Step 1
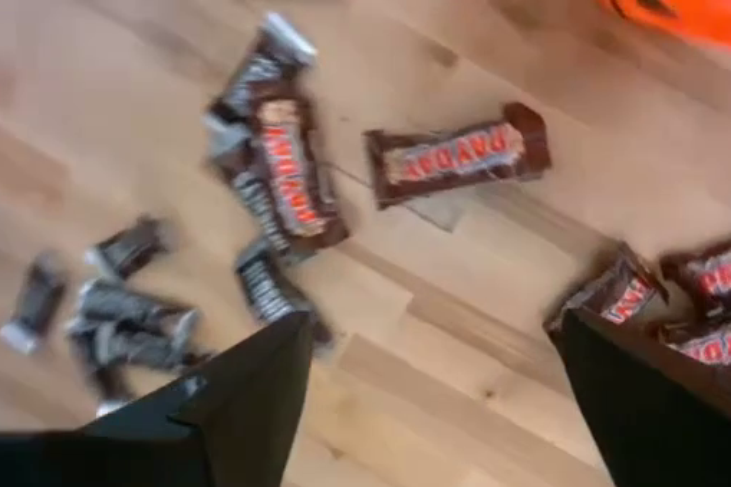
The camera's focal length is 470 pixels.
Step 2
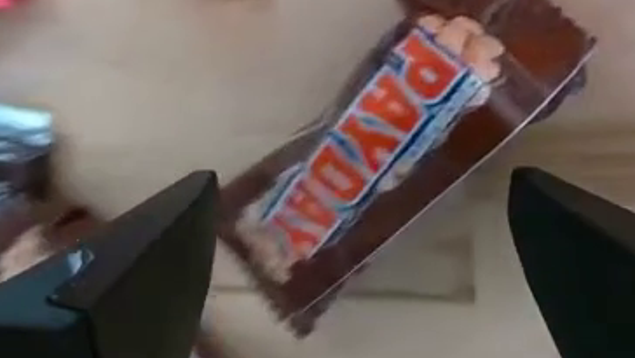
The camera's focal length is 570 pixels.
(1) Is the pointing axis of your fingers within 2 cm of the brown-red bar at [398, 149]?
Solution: yes
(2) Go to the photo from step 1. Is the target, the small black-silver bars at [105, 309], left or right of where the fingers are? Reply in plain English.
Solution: Left for the small black-silver bars at [105, 309].
